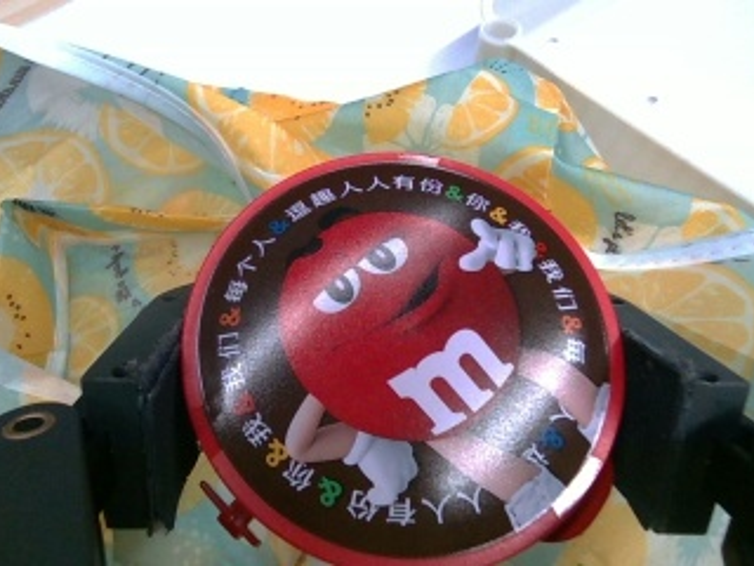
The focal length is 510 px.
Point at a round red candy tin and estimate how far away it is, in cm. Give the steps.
Location: (404, 359)
Opposite edges: (184, 358), (620, 358)
Size in the image = 620 - 184 = 436 px
Actual size ≈ 6.4 cm
Depth = focal length * actual size / size in the image = 510 * 6.4 / 436 = 7.5 cm
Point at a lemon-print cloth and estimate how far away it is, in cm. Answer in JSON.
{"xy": [60, 170], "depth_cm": 18.0}
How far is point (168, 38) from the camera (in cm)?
27.0
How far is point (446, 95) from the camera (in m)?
0.168
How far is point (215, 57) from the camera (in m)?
0.260
